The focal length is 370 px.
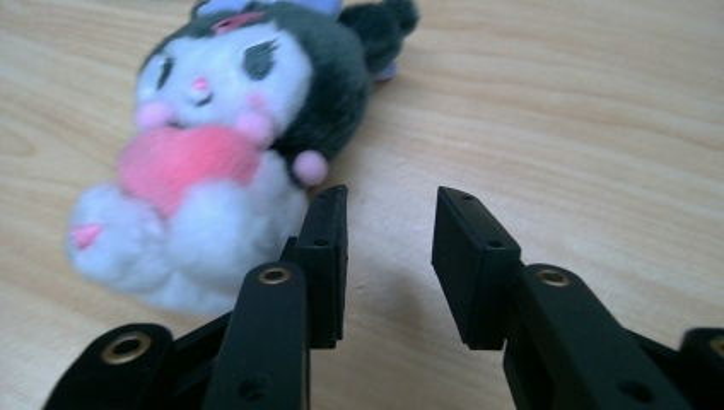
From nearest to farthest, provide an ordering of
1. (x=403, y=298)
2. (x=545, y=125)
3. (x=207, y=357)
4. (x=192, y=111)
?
1. (x=207, y=357)
2. (x=192, y=111)
3. (x=403, y=298)
4. (x=545, y=125)

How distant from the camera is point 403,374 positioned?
111 mm

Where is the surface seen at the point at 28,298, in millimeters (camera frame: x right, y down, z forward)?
(-105, 30, 116)

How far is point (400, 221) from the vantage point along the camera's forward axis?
133 millimetres

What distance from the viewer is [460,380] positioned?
0.111 meters

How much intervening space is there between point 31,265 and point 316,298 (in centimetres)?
11.0

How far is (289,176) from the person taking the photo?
0.101 meters

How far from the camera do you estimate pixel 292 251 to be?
7.8 cm

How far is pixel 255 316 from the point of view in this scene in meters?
0.057

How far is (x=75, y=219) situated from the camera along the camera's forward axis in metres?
0.082

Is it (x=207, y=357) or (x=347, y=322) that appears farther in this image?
(x=347, y=322)

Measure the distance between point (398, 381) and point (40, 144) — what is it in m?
0.157

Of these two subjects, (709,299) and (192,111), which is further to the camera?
(709,299)

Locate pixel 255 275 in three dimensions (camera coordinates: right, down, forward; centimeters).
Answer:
(-2.0, 1.4, 7.1)

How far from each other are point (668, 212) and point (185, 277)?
0.544 ft

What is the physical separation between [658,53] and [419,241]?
15.7cm

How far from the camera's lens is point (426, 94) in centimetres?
15.9

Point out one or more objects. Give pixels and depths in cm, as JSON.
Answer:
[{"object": "plush toy", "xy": [231, 146], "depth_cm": 8.9}]
